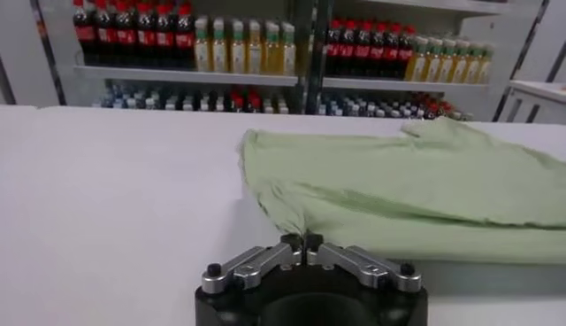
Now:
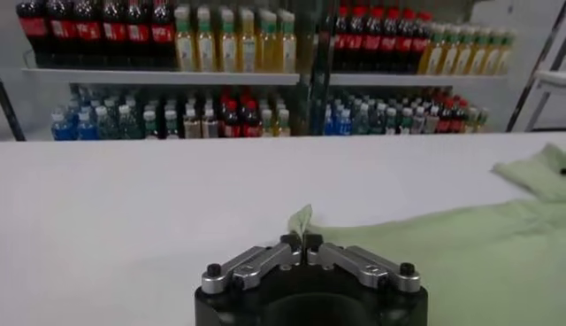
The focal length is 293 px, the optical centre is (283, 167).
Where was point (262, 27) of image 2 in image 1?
[267, 36]
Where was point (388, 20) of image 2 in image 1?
[377, 33]
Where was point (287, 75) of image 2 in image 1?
[287, 78]
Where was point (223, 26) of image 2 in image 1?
[234, 34]
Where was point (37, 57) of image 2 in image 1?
[85, 57]
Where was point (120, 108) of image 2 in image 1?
[147, 100]
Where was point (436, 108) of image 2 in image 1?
[422, 111]
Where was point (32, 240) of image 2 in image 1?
[107, 151]
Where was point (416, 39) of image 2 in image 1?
[401, 49]
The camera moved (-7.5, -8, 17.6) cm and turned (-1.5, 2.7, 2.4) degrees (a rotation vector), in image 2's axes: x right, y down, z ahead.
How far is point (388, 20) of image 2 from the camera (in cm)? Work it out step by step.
Same point in image 1: (377, 33)
Lens distortion: small
Without the rotation = (377, 33) rotated by (1.5, -2.7, -2.4) degrees = (357, 22)
Shift in x = 357 - 388 = -31 px
Pixels from centre = 357 - 283 = 74 px
Depth = (focal length * move right - pixels from centre * move ahead) / shift = (293 * (-7.5) - 74 * 17.6) / (-31) = (-2197.5 - 1302.4) / (-31) = -3499.9 / (-31) = 112.9 cm
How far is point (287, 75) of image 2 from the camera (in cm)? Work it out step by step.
Same point in image 1: (287, 78)
Lens distortion: small
Without the rotation = (287, 78) rotated by (1.5, -2.7, -2.4) degrees = (269, 70)
Shift in x = 269 - 287 = -18 px
Pixels from centre = 269 - 283 = -14 px
Depth = (focal length * move right - pixels from centre * move ahead) / shift = (293 * (-7.5) - (-14) * 17.6) / (-18) = (-2197.5 - (-246.4)) / (-18) = -1951.1 / (-18) = 108.4 cm
